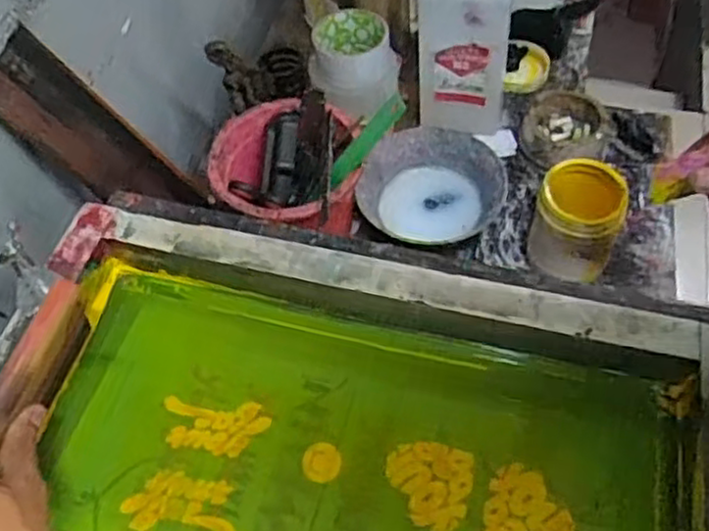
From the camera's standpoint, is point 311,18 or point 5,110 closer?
point 5,110

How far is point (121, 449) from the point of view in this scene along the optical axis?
1.693 feet

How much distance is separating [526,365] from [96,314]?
33.6cm

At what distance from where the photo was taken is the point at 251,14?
1097 mm

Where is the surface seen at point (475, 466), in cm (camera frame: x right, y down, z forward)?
(8.2, 13.6, 49.6)

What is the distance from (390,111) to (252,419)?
0.275 m

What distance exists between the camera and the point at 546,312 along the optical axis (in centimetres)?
51.1

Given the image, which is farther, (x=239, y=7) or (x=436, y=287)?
(x=239, y=7)

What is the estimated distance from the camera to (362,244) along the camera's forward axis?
0.602 m

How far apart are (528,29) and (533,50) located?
0.102 feet

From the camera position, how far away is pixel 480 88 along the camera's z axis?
0.806 metres

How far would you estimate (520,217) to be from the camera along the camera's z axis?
780mm

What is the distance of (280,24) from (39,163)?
56.5 centimetres

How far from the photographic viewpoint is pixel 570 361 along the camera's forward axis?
53.1cm

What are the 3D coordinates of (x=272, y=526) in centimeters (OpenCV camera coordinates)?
(-5.4, 17.0, 48.3)

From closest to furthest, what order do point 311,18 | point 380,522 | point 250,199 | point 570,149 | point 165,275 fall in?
1. point 380,522
2. point 165,275
3. point 250,199
4. point 570,149
5. point 311,18

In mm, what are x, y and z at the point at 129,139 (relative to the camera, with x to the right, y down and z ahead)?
(-227, -128, 724)

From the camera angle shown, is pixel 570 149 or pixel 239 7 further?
pixel 239 7

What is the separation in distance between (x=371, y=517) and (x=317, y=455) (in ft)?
0.181

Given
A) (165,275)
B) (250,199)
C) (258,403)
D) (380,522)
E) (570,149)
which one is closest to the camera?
(380,522)

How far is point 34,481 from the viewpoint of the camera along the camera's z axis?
0.427m

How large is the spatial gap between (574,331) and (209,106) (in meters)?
0.740

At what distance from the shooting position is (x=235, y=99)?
76.3 cm
